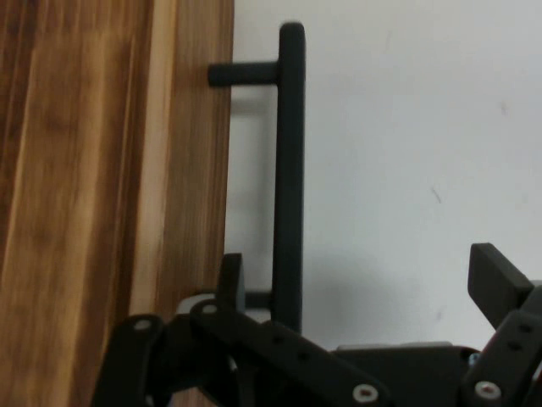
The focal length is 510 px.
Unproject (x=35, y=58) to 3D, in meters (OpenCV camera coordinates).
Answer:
(-0.103, -0.064, 0.227)

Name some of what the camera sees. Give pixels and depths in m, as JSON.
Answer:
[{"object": "handle", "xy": [290, 169], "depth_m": 0.273}]

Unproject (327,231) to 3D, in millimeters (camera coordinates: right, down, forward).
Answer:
(35, 18, 323)

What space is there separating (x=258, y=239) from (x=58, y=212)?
0.146 metres

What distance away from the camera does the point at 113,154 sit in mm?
210

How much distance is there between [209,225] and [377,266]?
4.17 inches

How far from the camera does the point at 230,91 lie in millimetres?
355

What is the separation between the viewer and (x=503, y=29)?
0.334 m

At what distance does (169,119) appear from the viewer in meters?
0.216

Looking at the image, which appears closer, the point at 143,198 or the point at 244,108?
the point at 143,198

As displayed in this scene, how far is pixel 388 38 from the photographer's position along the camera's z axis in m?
0.347

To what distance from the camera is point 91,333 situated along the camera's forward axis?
194 mm

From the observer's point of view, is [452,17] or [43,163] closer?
[43,163]

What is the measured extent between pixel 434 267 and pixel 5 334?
0.744 feet

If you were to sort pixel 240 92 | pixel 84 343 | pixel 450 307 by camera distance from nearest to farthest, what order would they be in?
1. pixel 84 343
2. pixel 450 307
3. pixel 240 92

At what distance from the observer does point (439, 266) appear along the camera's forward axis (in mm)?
307

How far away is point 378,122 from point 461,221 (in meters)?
0.082

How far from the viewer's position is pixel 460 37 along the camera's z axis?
0.338 meters
